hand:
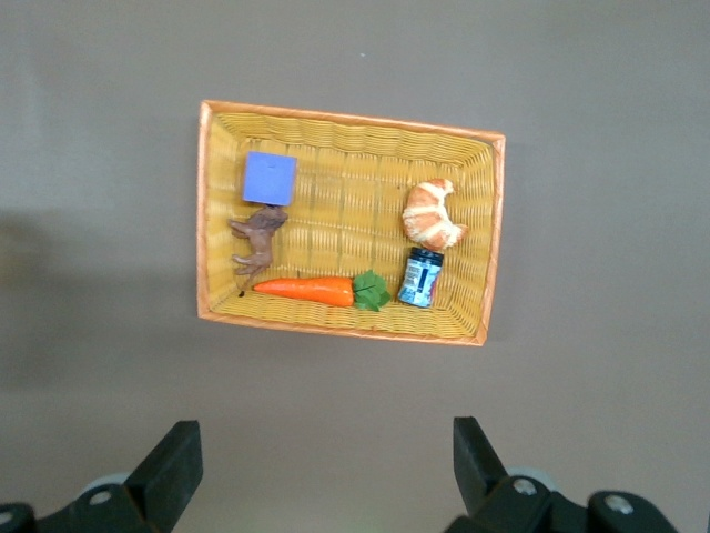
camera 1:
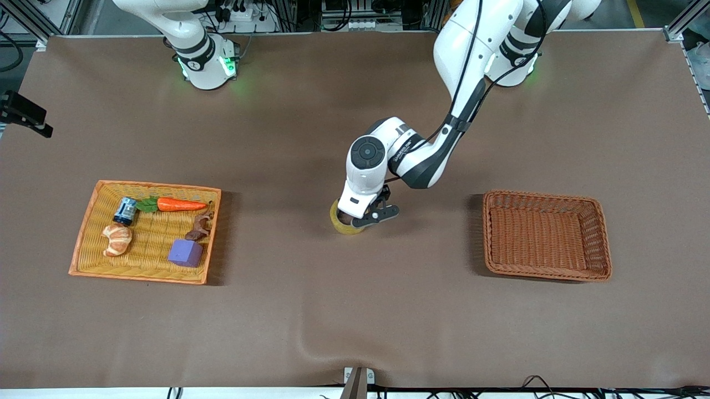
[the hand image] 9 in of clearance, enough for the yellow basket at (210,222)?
nope

